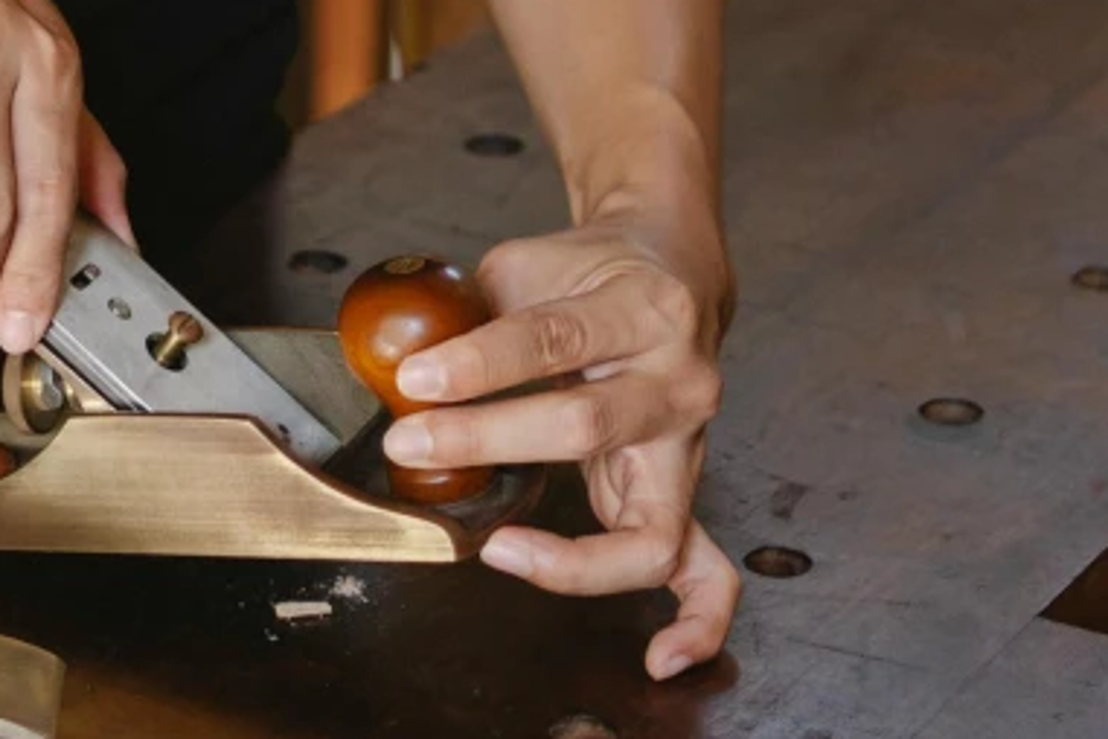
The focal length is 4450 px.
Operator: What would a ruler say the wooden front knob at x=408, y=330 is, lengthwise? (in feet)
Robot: 0.2 ft
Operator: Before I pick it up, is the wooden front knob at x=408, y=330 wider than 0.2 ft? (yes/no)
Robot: No
